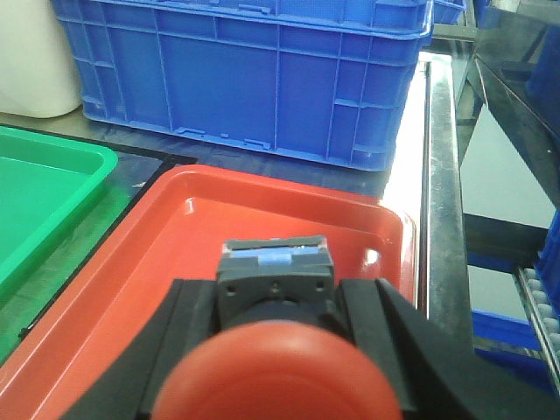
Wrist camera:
### Give the depth of the spot at 402,40 relative to the camera. Use inches.
Approximately 16.4 inches.

### 24 inches — is the spot at 330,16 closer than that to the camera? Return a boolean.
True

### what is distance of the spot at 127,395 to the camera
Use inches.
Looks like 2.9 inches.

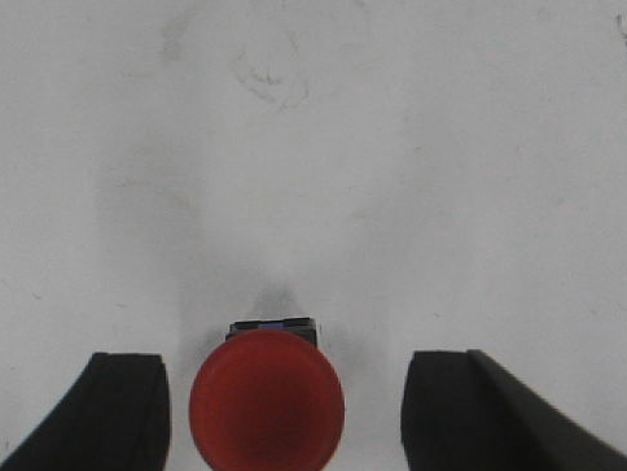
### Give the depth of the spot at 425,21 relative to the camera. Use inches.
Approximately 9.5 inches.

### 7 inches — is the spot at 486,48 closer than that to the camera? Return a boolean.
False

### what is distance of the spot at 43,363 to the camera
Use inches.
Looks like 8.9 inches.

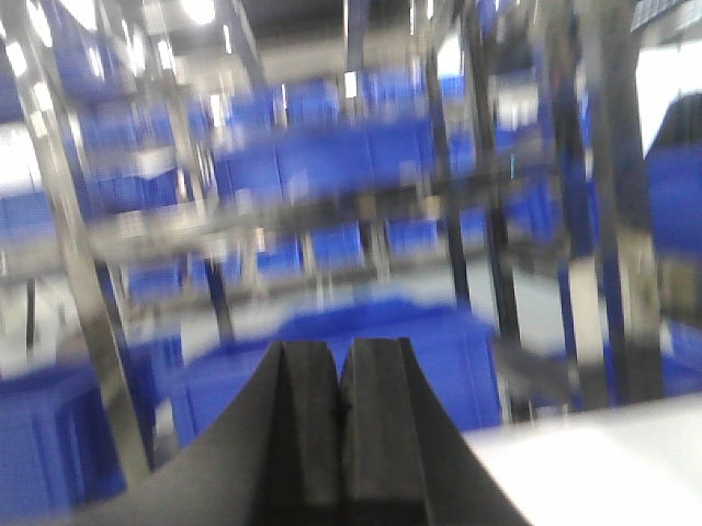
### Give the depth of the spot at 83,313 relative to the camera. Use inches.
Approximately 28.5 inches.

### 2 inches — is the spot at 350,475 closer than that to the camera? Return a boolean.
False

### what is distance of the spot at 247,220 to the camera
Use inches.
Looks like 27.0 inches.

